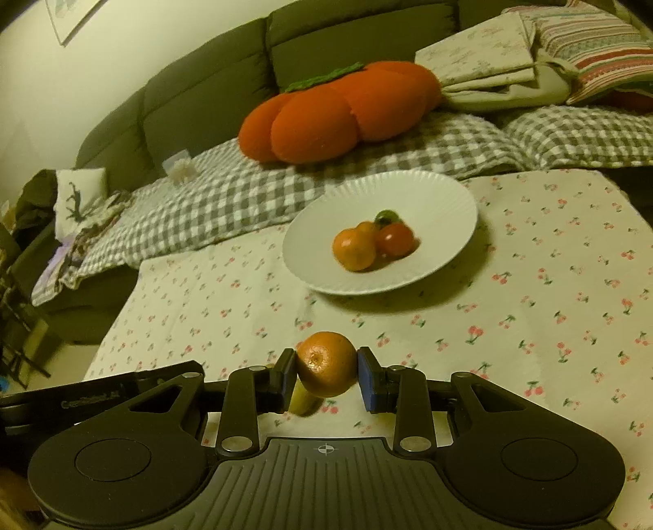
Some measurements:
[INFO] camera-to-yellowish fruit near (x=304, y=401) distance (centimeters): 21.9
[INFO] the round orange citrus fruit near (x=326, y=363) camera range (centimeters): 12.8
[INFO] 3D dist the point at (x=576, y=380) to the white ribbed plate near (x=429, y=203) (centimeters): 24.6
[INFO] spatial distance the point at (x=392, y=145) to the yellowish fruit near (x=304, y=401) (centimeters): 37.0
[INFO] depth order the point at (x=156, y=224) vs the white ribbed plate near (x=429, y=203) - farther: point at (x=156, y=224)
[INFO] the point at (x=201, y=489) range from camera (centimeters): 4.2
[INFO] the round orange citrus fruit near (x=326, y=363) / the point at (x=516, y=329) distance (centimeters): 17.0
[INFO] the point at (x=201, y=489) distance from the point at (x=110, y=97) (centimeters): 166.2
